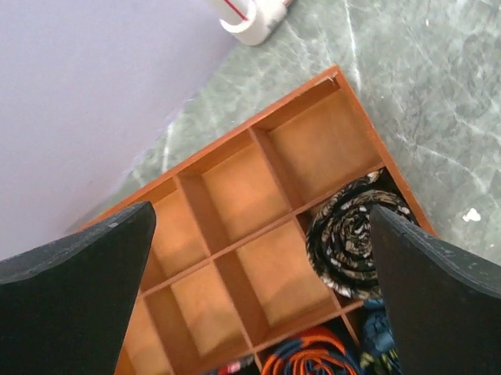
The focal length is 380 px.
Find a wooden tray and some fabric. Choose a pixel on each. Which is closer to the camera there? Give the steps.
Wooden tray: at (234, 292), depth: about 33.2 cm
Fabric: at (337, 240), depth: about 28.0 cm
Compare the depths: 28.0 < 33.2
Answer: fabric
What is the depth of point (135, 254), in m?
0.129
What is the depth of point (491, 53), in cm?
30.6
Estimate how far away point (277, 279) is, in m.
0.353
